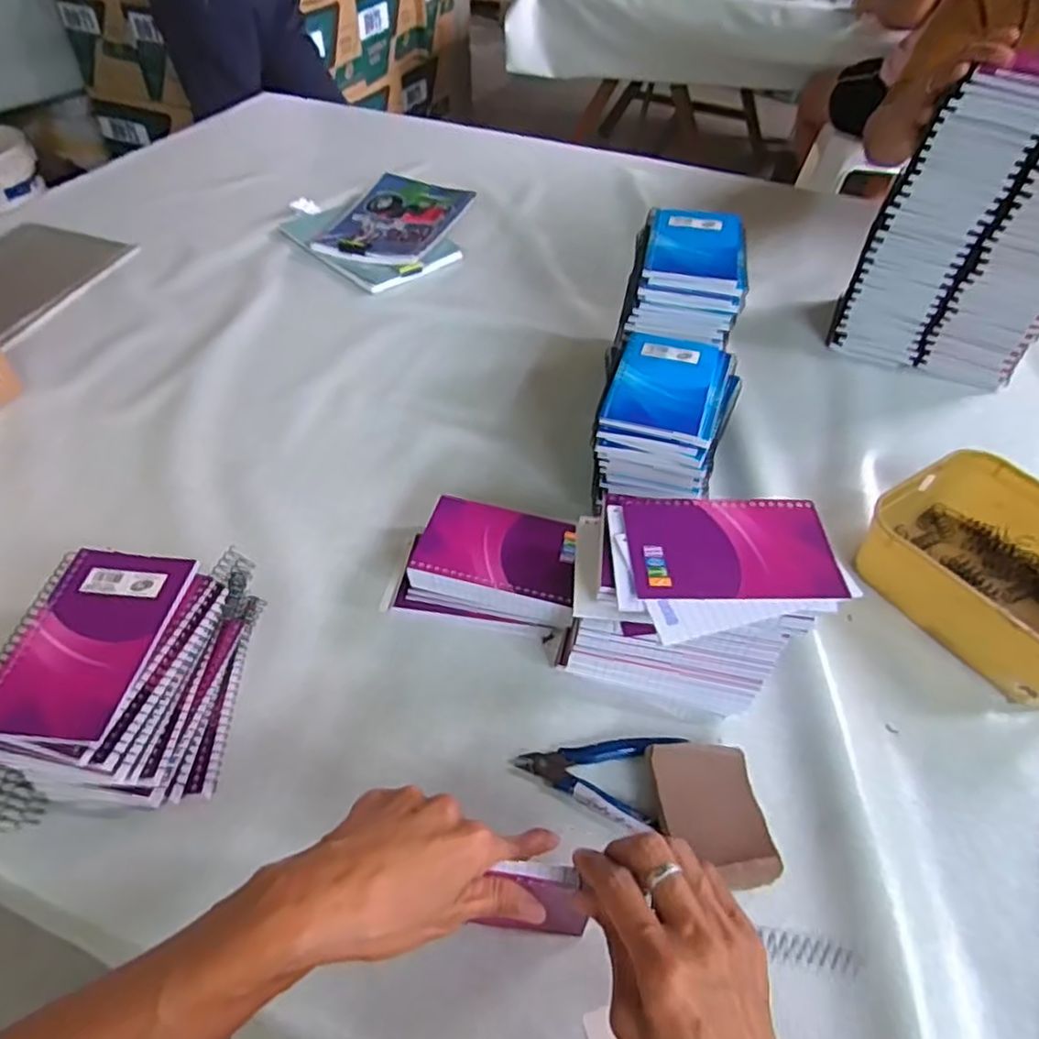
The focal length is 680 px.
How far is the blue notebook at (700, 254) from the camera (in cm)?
62.6
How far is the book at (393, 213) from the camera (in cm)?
95.8
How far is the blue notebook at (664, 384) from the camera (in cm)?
57.6
